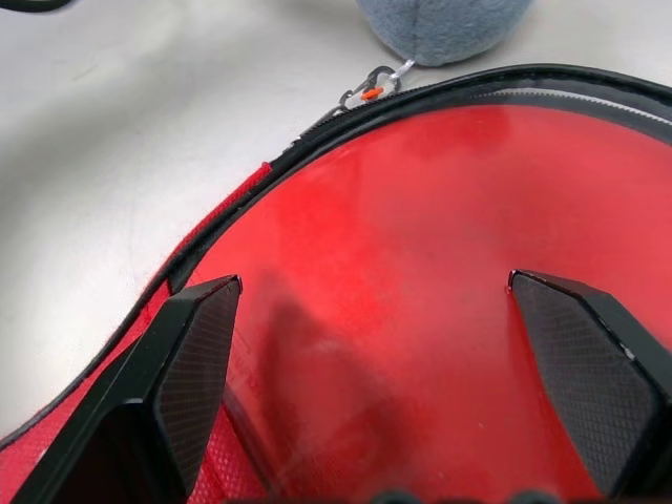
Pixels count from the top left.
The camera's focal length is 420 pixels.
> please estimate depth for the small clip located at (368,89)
17.3 cm
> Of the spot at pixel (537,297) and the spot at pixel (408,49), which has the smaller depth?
The spot at pixel (537,297)
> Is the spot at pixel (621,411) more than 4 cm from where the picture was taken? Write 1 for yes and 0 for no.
1
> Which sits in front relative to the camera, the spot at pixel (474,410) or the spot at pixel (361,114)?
The spot at pixel (474,410)
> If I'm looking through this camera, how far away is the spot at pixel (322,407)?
10.1 cm
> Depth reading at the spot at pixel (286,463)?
9.7 cm
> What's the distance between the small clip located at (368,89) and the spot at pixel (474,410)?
13.2 cm
